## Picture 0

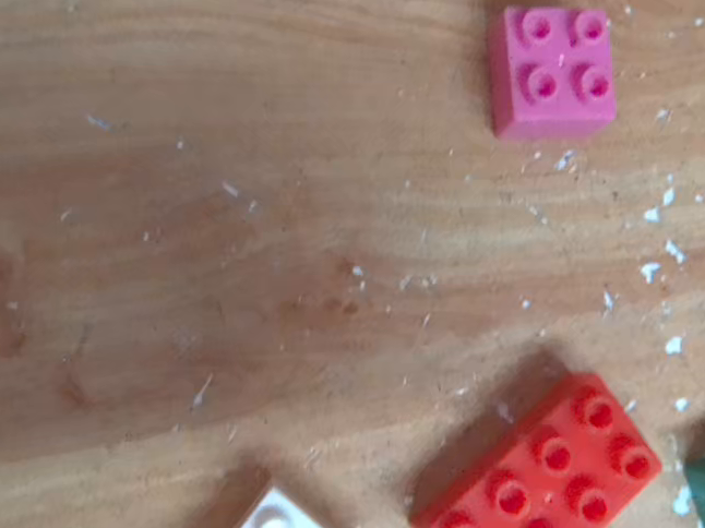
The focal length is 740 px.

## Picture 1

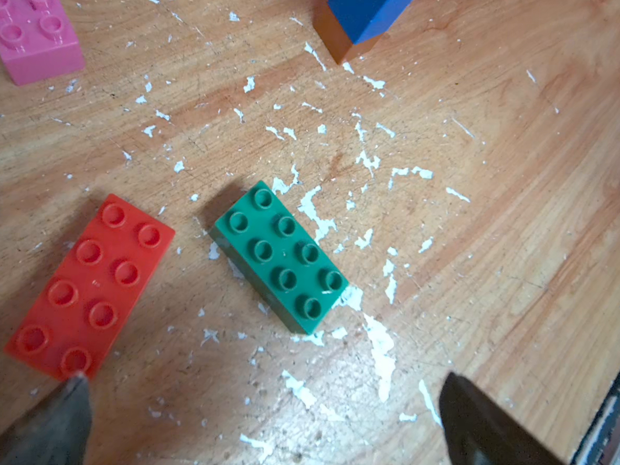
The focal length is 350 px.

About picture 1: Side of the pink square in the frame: left.
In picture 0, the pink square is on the right.
